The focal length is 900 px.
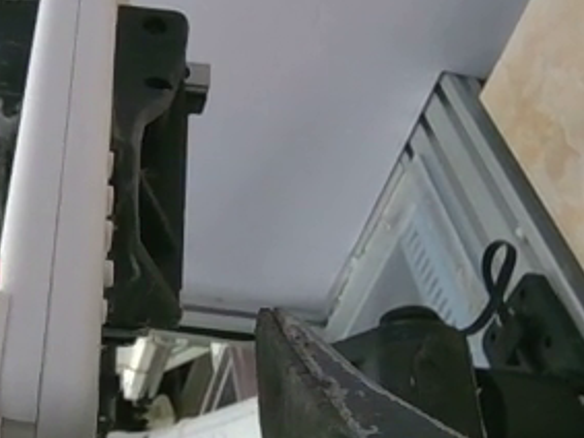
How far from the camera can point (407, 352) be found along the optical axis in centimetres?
46.8

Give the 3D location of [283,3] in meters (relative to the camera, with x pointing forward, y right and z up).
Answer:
(0.667, -0.008, 0.160)

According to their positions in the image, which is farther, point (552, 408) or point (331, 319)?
point (331, 319)

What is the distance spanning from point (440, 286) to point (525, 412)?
21.0 cm

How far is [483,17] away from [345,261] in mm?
266

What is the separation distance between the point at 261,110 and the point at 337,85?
0.064 metres

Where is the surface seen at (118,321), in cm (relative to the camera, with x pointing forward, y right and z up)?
(22.5, -4.5, -2.6)

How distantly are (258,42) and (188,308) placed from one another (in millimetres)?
293

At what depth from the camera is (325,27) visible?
2.259 feet

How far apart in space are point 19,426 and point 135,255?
0.099 meters

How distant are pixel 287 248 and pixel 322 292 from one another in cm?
7.3

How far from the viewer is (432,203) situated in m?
0.723

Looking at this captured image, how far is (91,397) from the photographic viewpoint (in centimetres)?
11.7

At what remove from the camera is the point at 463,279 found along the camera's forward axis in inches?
26.14

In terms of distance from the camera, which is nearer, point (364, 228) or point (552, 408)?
point (552, 408)

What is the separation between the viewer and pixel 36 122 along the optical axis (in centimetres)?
15.2

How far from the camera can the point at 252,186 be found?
0.782 m

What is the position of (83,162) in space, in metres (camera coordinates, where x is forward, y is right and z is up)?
(0.145, -0.035, 0.009)

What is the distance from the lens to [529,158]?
0.615m

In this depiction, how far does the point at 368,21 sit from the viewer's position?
2.270 ft
